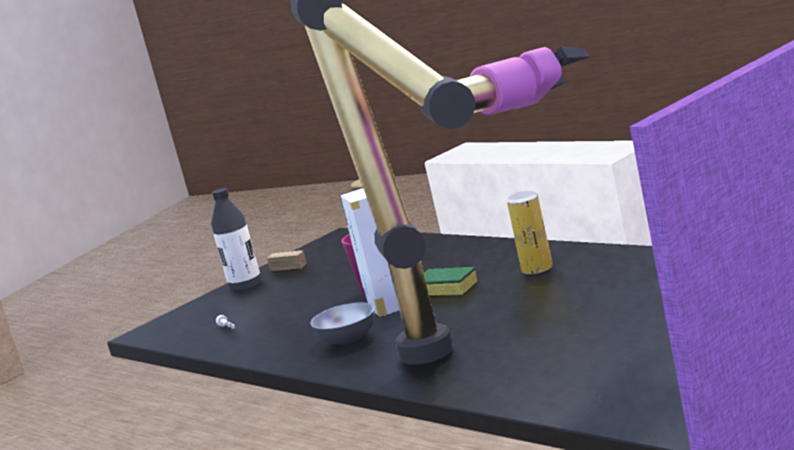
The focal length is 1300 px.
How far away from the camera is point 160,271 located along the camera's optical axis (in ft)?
19.464

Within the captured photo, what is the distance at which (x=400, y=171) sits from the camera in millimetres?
6601

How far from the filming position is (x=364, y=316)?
6.880 ft

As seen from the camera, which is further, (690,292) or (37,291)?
(37,291)

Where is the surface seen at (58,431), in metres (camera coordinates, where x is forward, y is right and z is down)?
(4.305, -1.123, 0.685)

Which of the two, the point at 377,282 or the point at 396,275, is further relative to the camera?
the point at 377,282

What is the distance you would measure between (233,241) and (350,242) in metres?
0.295

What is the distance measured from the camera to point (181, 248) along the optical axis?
6237mm

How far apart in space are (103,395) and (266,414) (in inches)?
31.72

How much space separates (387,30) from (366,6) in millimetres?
157

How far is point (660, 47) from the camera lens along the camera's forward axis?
18.800ft

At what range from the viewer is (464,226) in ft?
12.514

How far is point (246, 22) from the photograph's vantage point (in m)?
6.726

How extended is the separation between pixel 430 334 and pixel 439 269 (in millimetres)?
326

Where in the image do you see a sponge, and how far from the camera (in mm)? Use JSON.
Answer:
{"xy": [449, 280], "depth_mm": 2148}

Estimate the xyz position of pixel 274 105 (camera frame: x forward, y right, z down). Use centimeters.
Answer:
(682.8, -64.3, -62.8)

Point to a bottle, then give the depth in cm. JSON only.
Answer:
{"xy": [233, 243], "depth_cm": 244.6}

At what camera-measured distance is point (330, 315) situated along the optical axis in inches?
83.01

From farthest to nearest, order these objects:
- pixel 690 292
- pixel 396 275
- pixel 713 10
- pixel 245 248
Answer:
pixel 713 10 → pixel 245 248 → pixel 396 275 → pixel 690 292
